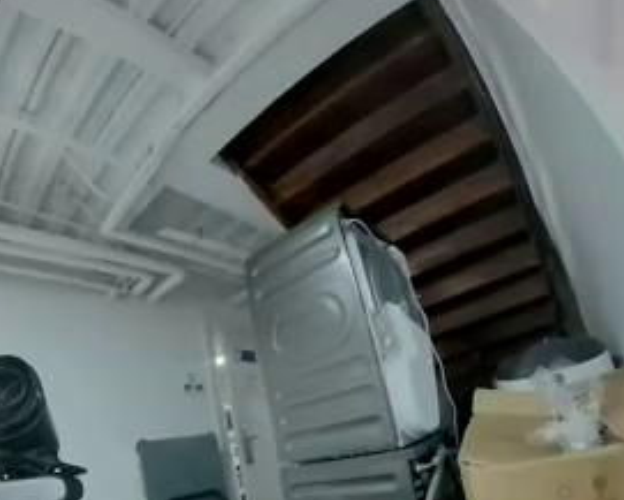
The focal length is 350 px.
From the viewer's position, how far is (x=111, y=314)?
2.38 meters

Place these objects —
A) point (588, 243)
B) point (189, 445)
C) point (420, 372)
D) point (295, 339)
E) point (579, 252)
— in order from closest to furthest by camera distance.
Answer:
point (420, 372) < point (295, 339) < point (588, 243) < point (579, 252) < point (189, 445)

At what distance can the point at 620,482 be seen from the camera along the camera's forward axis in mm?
357

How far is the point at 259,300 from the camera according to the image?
4.440 ft

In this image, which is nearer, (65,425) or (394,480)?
(394,480)

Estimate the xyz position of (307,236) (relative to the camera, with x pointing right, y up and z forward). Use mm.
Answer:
(-17, 52, 1296)

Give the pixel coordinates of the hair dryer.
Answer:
(5, 411)

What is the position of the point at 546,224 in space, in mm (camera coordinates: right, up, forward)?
(1584, 244, 2167)

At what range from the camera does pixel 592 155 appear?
0.94 metres

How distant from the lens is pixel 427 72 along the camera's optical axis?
5.505 feet

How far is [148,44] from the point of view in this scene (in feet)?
4.37

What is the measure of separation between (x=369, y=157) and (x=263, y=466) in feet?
7.93

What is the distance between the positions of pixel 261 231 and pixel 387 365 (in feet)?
5.72

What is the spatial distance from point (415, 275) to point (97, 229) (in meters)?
2.19

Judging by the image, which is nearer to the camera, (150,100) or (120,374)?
(150,100)

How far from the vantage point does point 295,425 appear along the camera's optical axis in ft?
3.54

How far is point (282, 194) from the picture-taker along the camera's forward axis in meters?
2.06

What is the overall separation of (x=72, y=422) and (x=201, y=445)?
90.8 centimetres
